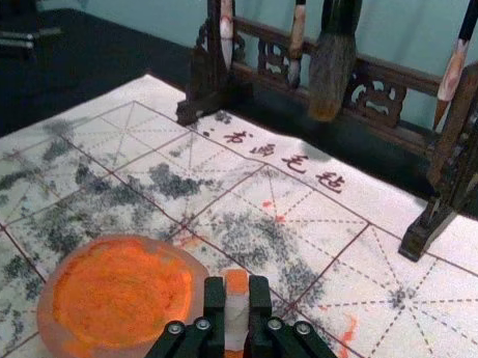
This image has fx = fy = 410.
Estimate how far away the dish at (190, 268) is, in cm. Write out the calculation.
Actual size ≈ 9.1 cm
Edges: (53, 354), (179, 248)
Size in pixels = √((179 - 53)² + (354 - 248)²) = 165 px
Depth = focal length · actual size / size in pixels = 410 · 9.1 / 165 = 22.6 cm
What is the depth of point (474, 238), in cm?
28.5
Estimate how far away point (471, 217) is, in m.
0.30
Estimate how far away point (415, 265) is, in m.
0.27
